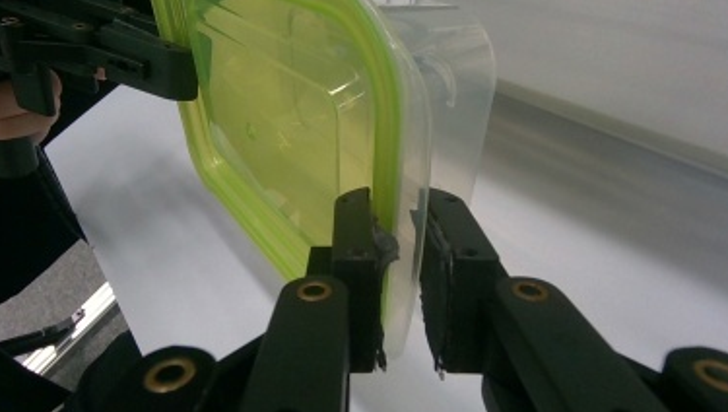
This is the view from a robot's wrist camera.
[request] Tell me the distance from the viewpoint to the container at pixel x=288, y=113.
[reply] Depth: 17.1cm.
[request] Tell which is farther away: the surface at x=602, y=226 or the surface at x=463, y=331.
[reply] Probably the surface at x=602, y=226.
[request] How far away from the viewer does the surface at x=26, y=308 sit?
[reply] That's 144.4cm.
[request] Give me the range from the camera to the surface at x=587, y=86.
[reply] Roughly 22.5cm.
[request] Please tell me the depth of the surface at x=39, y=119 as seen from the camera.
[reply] Maybe 21.7cm.
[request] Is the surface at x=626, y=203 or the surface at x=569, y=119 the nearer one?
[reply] Should be the surface at x=626, y=203.
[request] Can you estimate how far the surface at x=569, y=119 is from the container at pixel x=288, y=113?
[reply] 15.6cm or so.
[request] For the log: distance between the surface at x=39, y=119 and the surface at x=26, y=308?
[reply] roughly 163.2cm
